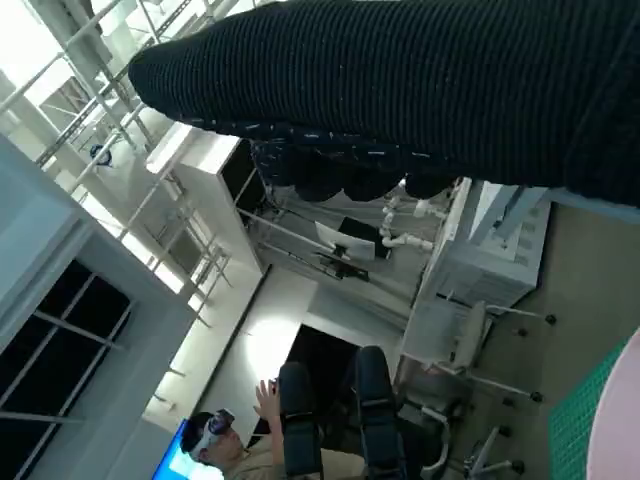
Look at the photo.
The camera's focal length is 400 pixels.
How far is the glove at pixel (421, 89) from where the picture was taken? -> 7 centimeters
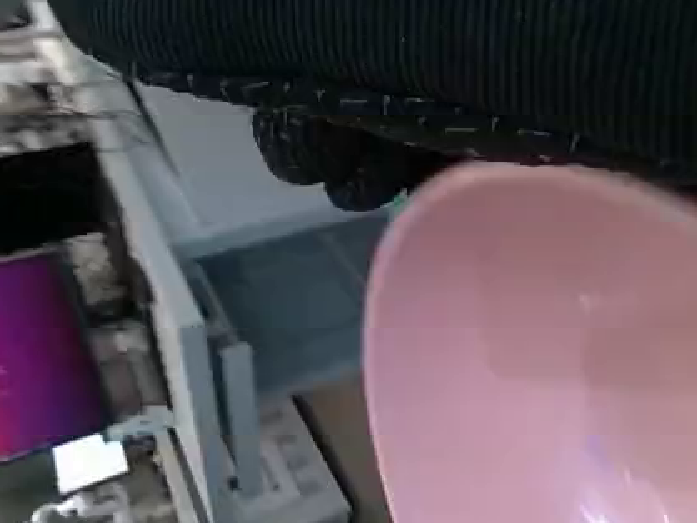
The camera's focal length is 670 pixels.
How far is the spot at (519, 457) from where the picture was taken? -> 17 centimeters
